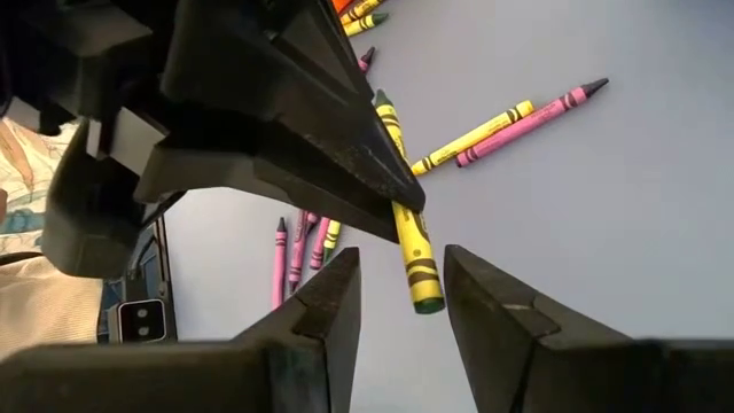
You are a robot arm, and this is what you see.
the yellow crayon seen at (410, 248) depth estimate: 4 in.
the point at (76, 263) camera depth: 5 in.
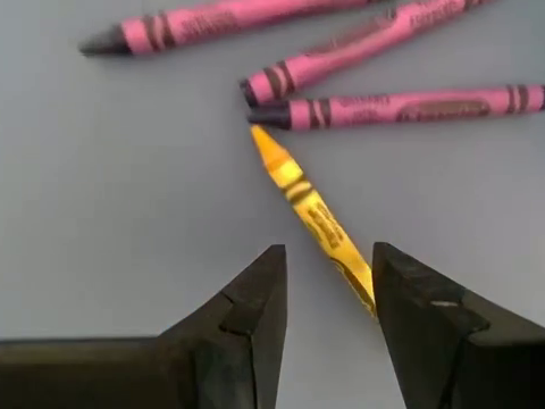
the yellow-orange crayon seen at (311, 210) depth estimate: 4 in.
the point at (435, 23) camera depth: 4 in.
